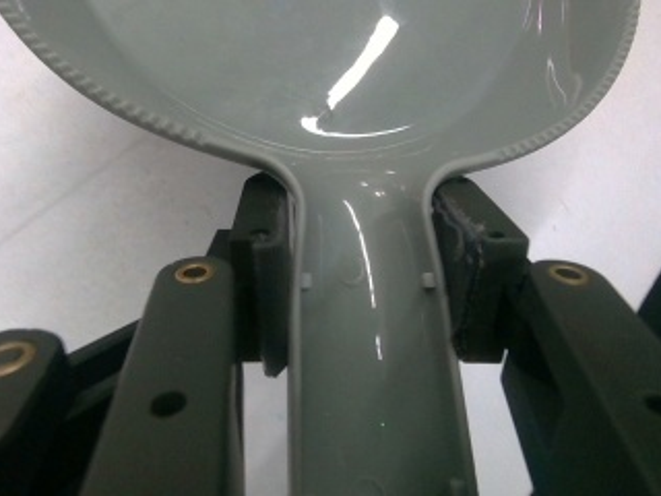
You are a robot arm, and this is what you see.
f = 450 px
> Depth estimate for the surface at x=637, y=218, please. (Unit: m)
Around 0.202 meters.
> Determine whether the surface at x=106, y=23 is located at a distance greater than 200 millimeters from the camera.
no
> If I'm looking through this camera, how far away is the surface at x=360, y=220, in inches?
Estimated at 3.9 inches.
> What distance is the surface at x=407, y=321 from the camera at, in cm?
About 8.9 centimeters from the camera.
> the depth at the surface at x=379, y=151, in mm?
About 117 millimeters.
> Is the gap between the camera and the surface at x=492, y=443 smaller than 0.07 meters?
no
